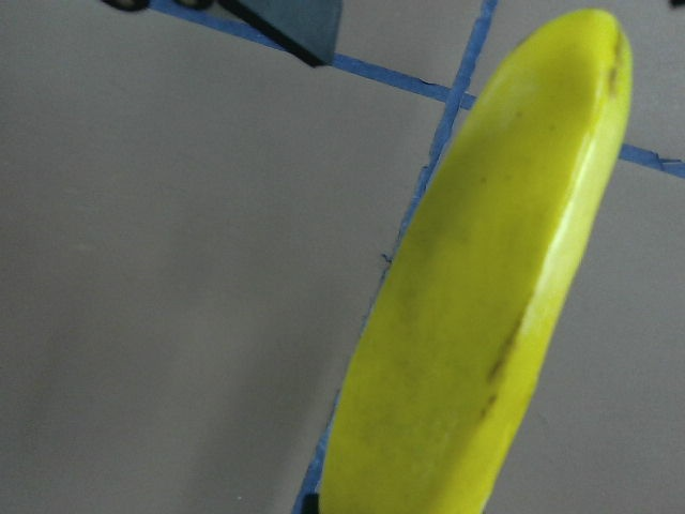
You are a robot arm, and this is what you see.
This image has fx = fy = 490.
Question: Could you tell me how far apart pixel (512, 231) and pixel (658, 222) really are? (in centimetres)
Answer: 22.8 centimetres.

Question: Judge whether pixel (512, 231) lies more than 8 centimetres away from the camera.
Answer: Yes.

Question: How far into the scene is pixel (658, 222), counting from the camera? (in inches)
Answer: 11.3 inches.

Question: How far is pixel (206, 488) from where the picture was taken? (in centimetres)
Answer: 28.1 centimetres.

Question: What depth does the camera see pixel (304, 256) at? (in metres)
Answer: 0.299 metres.

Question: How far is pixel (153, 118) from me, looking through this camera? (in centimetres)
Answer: 32.0 centimetres.

